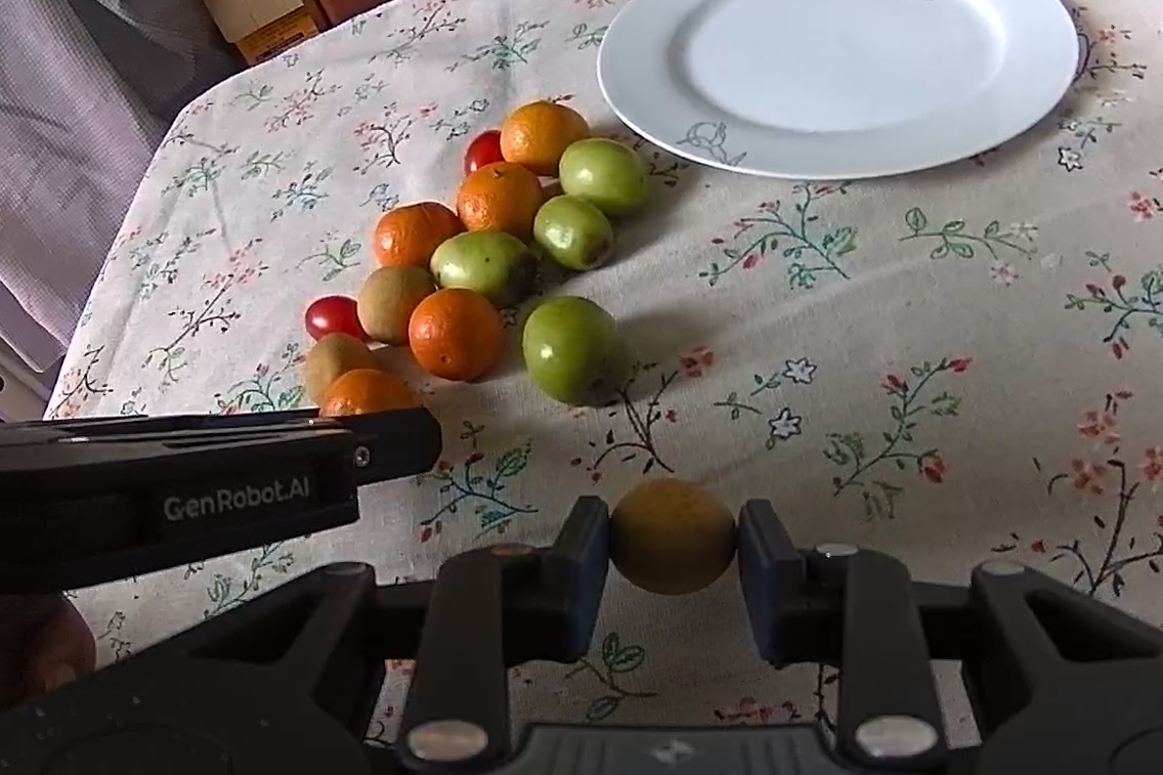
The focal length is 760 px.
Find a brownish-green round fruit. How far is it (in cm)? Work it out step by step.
Position in the image: (672, 528)
Endpoints: (673, 478), (673, 594)
Span in pixels = 594 - 478 = 116 px
Actual span ~ 2.2 cm
Distance from the camera = focal length * actual span / span in pixels = 760 * 2.2 / 116 = 14.4 cm
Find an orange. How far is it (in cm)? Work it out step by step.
Position in the image: (456, 330)
Endpoints: (450, 378), (461, 289)
Span in pixels = sqrt((461 - 450)**2 + (378 - 289)**2) = 90 px
Actual span ~ 2.8 cm
Distance from the camera = focal length * actual span / span in pixels = 760 * 2.8 / 90 = 23.6 cm
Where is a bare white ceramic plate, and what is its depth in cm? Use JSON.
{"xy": [814, 52], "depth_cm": 30.1}
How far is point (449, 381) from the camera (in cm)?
23.8
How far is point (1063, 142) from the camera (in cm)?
23.7
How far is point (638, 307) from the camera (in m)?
0.240
